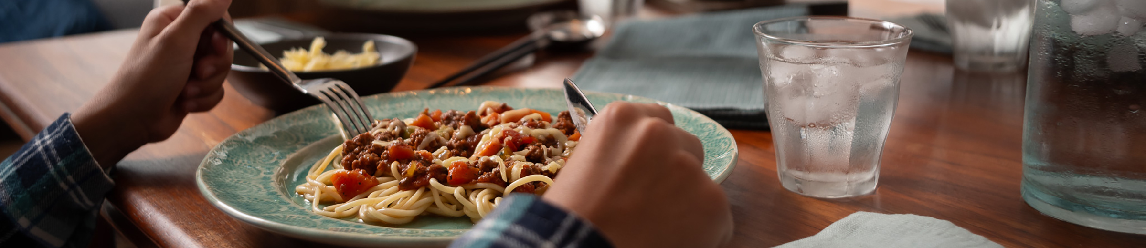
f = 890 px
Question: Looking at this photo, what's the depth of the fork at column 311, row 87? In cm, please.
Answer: 49.3

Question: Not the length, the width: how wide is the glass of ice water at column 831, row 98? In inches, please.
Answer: 3.1

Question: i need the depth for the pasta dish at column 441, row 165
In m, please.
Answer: 0.441

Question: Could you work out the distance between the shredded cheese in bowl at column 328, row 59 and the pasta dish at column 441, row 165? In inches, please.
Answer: 8.7

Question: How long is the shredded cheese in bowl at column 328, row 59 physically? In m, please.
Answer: 0.072

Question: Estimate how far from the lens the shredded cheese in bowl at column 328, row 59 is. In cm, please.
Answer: 62.3

